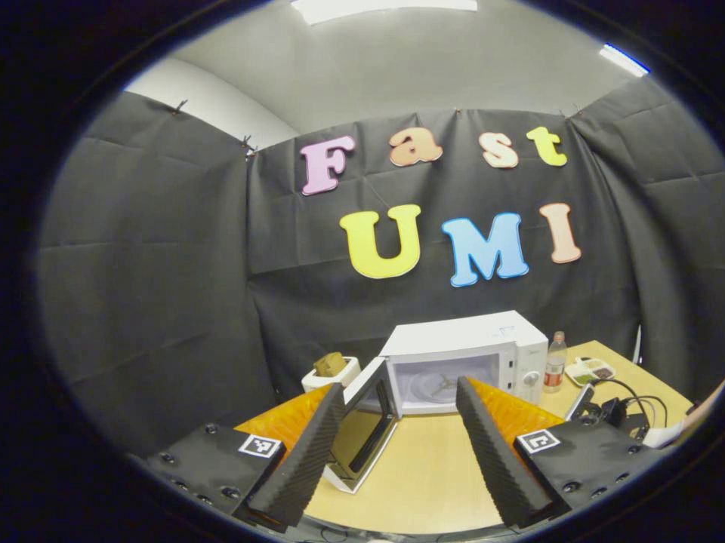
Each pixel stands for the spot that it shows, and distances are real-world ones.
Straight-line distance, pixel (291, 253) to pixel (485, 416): 109 cm.
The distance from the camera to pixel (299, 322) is 108 cm.
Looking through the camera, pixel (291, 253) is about 109 cm away.
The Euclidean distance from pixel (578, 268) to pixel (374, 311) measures 100 cm.
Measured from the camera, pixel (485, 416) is 8 cm away.
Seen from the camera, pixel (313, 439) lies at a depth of 8 cm.
